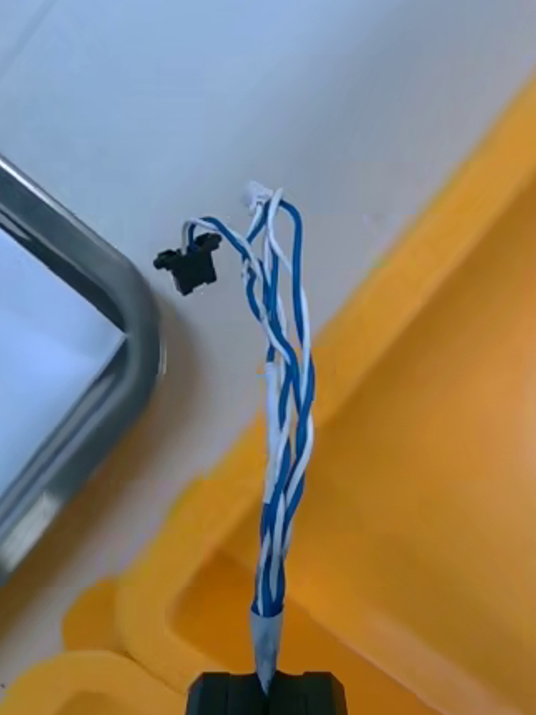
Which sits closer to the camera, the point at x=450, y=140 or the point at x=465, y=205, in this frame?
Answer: point at x=465, y=205
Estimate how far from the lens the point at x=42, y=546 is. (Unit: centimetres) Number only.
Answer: 26.5
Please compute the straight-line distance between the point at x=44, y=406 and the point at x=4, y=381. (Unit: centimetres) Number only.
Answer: 1.8
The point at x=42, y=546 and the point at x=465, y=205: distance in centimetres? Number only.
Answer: 20.6
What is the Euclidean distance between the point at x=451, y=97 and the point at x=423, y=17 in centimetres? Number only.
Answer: 3.0
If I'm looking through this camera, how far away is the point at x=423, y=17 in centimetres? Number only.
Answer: 24.0
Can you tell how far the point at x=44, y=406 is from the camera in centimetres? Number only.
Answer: 25.6
